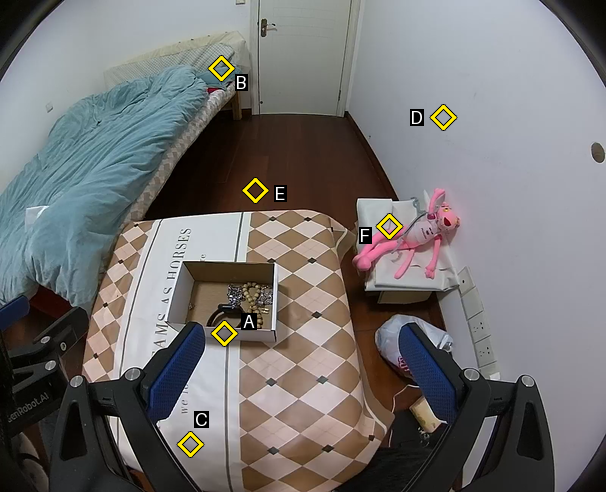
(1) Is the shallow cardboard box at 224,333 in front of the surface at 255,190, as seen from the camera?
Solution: Yes.
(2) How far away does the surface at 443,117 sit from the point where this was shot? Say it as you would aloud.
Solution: Six hundred eighty-nine millimetres.
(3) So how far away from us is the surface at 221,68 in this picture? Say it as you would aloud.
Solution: One thousand three hundred eight millimetres.
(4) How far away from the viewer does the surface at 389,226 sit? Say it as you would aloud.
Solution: Nine hundred thirteen millimetres.
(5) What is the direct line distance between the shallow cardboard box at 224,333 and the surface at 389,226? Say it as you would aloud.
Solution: Seven hundred ninety-one millimetres.
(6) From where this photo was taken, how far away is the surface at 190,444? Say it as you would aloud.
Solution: Two hundred sixty-two millimetres.
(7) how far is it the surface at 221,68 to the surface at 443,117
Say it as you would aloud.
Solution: One thousand six hundred thirty-four millimetres.
